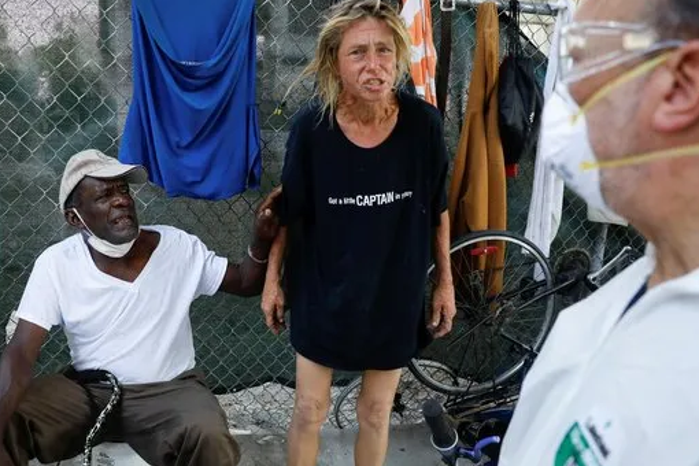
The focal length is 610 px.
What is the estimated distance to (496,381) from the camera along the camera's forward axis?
11.9 feet

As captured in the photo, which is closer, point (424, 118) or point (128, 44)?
point (424, 118)

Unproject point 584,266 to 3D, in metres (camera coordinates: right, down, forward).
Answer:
(1.41, 0.20, 3.71)

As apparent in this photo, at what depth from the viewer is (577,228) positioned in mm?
3798

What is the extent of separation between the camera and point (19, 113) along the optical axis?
2.85 m

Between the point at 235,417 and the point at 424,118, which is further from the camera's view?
the point at 235,417

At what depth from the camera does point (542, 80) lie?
11.4 feet

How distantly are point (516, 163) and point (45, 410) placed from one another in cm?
250

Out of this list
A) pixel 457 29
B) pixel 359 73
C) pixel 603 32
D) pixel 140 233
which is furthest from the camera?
pixel 457 29

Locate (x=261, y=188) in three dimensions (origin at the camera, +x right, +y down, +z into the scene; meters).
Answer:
(-0.46, -0.23, 3.21)

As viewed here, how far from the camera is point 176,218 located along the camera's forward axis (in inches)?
124

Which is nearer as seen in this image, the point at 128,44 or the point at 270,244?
the point at 270,244

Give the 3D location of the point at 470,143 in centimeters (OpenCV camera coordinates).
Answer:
(63, -46, 321)

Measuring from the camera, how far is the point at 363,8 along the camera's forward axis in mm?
2156

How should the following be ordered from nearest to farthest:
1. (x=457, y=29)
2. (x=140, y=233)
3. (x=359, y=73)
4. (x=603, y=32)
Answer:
(x=603, y=32) → (x=359, y=73) → (x=140, y=233) → (x=457, y=29)

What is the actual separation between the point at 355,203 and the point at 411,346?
0.62 m

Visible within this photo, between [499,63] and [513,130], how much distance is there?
39 centimetres

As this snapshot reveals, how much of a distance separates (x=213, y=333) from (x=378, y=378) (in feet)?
4.16

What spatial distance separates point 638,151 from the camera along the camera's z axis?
0.78 m

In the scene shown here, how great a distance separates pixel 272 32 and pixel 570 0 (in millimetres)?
1591

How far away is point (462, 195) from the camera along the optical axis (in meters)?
3.27

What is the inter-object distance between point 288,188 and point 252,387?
1690 mm

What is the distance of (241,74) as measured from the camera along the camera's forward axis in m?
2.77
